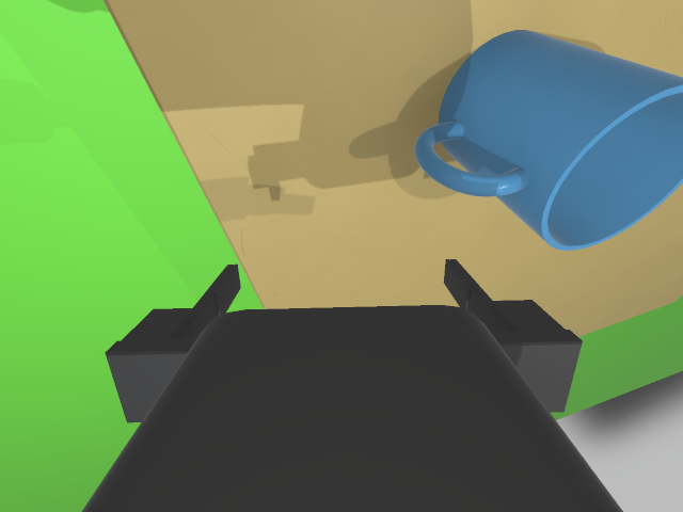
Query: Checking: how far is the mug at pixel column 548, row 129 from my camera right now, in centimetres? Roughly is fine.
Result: 15 centimetres.
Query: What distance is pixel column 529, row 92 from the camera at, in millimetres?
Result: 159 millimetres.
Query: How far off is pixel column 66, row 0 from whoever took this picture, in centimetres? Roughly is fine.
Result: 61 centimetres.
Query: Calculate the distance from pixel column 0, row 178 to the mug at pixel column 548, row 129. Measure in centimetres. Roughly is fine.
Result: 105 centimetres.
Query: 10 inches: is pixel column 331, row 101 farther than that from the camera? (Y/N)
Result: N.
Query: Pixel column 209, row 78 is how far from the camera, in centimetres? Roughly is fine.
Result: 17 centimetres.
